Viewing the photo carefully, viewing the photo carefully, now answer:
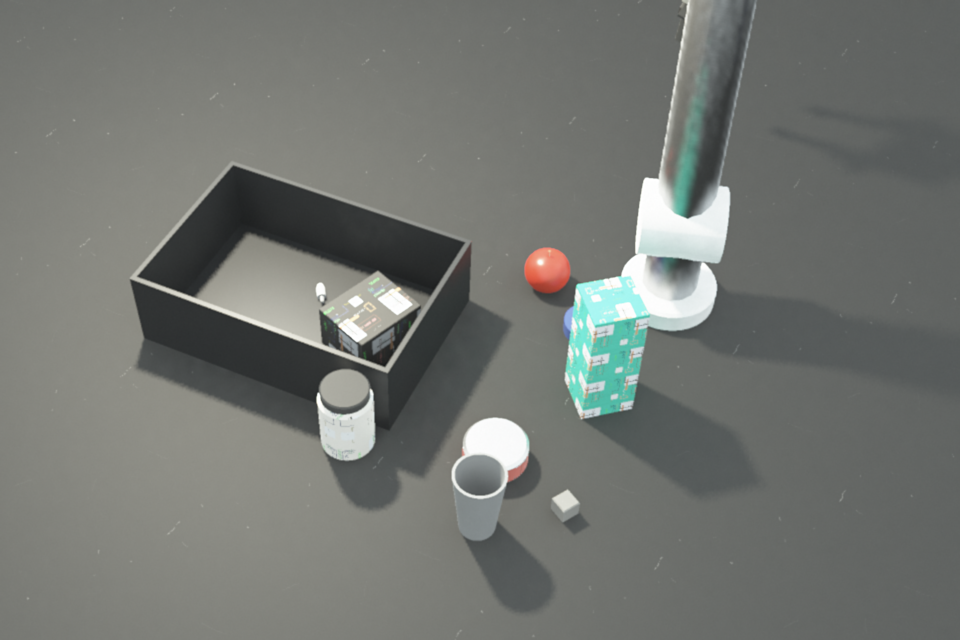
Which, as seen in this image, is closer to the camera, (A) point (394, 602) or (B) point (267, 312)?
(A) point (394, 602)

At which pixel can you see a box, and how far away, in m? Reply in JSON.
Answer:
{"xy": [369, 319], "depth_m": 1.755}

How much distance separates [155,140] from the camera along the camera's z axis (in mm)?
2095

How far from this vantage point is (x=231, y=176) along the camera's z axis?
74.43 inches

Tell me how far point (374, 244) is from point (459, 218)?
0.177 m

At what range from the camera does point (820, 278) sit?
1.937m

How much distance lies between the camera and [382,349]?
1.769m

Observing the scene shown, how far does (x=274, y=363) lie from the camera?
172.5cm

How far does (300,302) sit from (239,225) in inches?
7.34

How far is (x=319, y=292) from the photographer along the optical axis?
6.119 ft

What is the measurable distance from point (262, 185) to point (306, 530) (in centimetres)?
53.9

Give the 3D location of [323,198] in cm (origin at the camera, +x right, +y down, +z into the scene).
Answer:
(-22.2, -17.2, 185.3)

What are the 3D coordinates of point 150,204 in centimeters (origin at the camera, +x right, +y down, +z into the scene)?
(-50.3, -17.6, 199.6)

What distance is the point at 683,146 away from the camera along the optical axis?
167.0 cm

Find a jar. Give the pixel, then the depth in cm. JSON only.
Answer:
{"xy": [346, 414], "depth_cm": 161.6}

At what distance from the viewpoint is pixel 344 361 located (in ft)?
5.432

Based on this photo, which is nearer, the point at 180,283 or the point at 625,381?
the point at 625,381

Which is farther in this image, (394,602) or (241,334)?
(241,334)

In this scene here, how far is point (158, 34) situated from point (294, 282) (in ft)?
2.165
